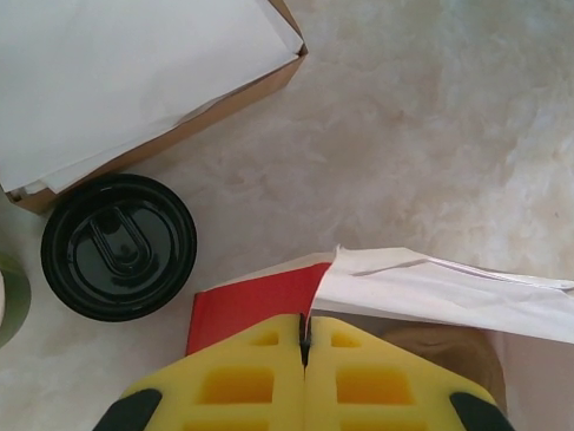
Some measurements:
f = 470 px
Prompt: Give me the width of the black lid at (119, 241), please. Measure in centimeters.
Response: about 9 centimeters

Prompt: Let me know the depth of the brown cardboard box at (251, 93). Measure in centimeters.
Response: about 33 centimeters

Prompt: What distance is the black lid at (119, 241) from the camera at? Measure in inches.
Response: about 12 inches

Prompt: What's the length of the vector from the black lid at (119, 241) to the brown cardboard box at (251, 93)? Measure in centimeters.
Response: about 13 centimeters

